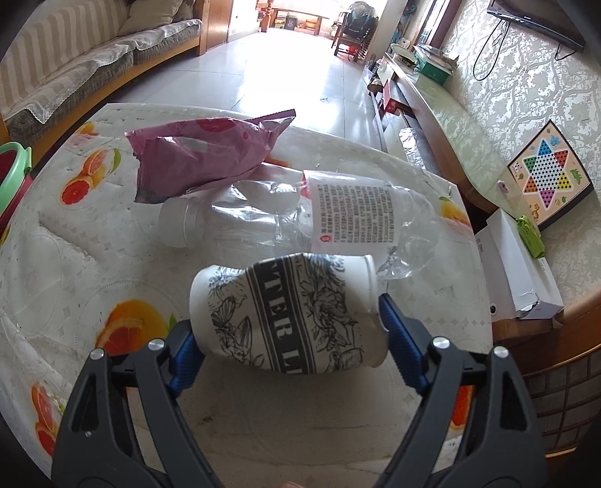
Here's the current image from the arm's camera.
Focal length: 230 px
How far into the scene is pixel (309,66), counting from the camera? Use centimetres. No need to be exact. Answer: It's roughly 168 cm from the lens.
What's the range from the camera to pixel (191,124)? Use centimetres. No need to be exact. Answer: 12 cm or so.
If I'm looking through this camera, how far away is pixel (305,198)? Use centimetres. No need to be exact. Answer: Depth: 12 cm.
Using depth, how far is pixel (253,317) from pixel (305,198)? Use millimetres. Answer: Straight line: 63 mm.
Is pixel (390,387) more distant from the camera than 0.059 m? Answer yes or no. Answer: Yes.
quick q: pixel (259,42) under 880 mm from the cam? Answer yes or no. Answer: No.
